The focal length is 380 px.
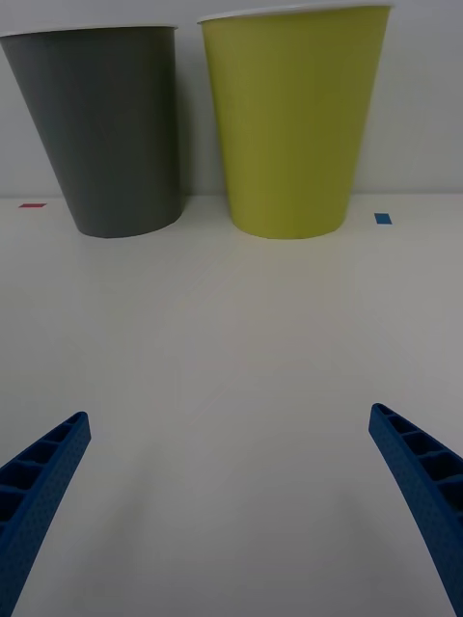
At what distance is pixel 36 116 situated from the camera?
1.426 ft

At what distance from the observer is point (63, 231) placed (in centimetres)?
54.0

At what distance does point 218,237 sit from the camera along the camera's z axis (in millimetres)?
492

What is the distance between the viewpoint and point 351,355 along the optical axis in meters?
0.294

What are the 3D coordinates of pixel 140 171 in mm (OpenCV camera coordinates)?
(-112, -173, 470)

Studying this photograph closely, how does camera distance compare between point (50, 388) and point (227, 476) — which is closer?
point (227, 476)

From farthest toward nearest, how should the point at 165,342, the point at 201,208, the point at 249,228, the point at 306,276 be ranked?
the point at 201,208 → the point at 249,228 → the point at 306,276 → the point at 165,342

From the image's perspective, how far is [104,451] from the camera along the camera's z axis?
23.6 centimetres

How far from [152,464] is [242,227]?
34.4 centimetres

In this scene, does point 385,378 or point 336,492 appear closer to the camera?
point 336,492

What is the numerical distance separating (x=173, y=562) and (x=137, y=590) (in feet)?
0.062

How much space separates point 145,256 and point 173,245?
4.1 cm

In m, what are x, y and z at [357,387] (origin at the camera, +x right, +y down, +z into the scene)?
(0.090, 0.055, 0.267)

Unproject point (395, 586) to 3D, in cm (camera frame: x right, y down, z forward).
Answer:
(7.4, 12.5, 16.8)

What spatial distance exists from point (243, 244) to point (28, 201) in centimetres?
43.9

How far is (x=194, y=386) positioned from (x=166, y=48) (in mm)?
384

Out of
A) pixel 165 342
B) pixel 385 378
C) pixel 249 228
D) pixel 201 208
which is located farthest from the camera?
pixel 201 208

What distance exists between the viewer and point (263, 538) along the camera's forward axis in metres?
0.188

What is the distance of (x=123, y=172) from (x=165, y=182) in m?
0.062

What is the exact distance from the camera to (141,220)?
19.91 inches

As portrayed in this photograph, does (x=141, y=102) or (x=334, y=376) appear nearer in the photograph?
(x=334, y=376)

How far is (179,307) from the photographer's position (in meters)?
0.364

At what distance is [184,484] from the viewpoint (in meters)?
0.215
